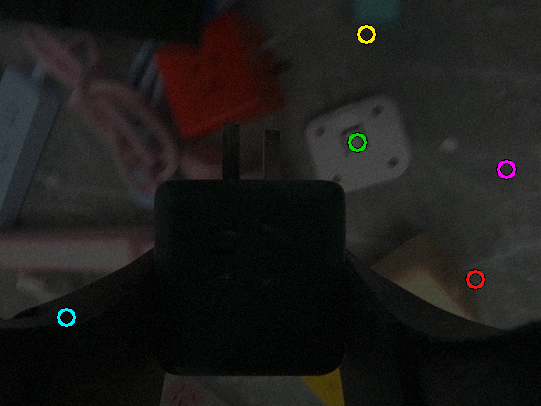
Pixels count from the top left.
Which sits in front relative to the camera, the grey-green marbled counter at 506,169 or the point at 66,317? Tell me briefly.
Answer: Should be the point at 66,317.
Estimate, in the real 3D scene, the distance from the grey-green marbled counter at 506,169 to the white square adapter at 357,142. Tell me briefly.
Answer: Around 9.9 centimeters.
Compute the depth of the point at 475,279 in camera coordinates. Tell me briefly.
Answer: Approximately 26.0 centimeters.
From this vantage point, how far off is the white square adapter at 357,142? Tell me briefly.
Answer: Looks like 24.9 centimeters.
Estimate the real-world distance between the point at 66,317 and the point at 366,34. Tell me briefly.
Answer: About 24.6 centimeters apart.
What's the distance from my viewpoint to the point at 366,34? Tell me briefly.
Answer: Looks like 24.7 centimeters.
